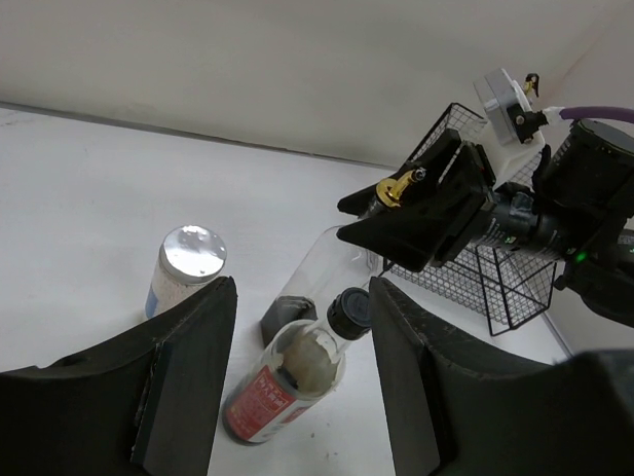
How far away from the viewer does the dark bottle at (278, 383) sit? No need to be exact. 32 cm
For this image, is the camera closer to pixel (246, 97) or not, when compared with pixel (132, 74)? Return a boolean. False
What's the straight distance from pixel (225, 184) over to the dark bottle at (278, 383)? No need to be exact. 40 cm
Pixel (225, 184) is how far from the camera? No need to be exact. 64 cm
